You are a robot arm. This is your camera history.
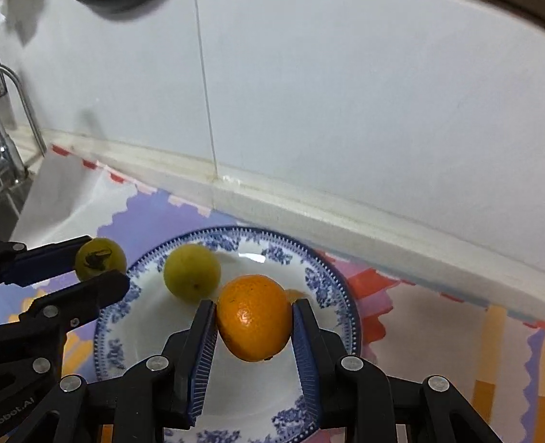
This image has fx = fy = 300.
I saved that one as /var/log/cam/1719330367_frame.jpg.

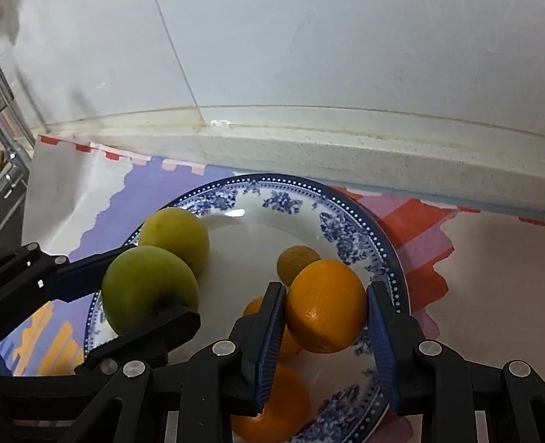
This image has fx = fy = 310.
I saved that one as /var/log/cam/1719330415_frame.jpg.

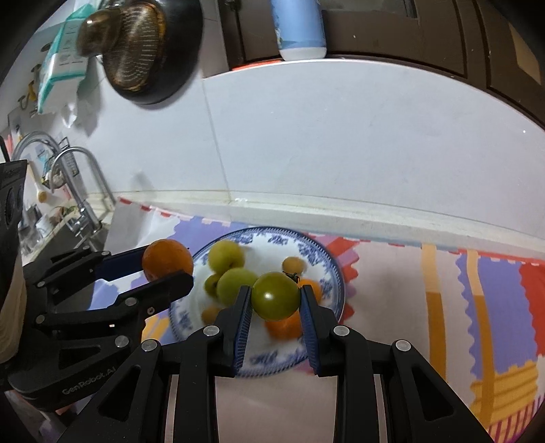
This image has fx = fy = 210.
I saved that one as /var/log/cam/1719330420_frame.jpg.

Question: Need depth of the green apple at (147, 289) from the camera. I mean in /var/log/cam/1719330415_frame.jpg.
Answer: Estimated at 0.12 metres.

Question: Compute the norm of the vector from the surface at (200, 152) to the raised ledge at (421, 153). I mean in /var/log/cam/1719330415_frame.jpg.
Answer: It comes to 0.19 metres.

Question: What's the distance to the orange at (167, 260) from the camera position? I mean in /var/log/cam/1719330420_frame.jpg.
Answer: About 0.14 metres from the camera.

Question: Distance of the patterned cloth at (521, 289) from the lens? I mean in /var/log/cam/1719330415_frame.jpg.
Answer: The depth is 0.13 metres.

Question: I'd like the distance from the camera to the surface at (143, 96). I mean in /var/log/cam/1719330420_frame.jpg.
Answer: Depth: 0.22 metres.

